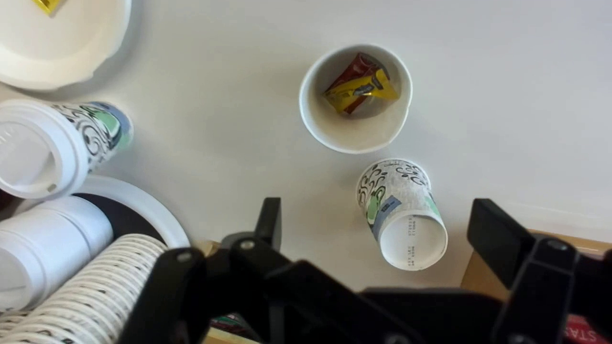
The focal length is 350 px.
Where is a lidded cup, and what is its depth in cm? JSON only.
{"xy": [67, 144], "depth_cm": 30.6}
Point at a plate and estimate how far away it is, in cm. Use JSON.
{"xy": [81, 43], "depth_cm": 37.4}
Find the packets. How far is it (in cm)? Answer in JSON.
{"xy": [361, 91], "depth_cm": 31.0}
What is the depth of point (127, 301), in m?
0.342
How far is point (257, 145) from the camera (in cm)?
40.9
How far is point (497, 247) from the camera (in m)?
0.136
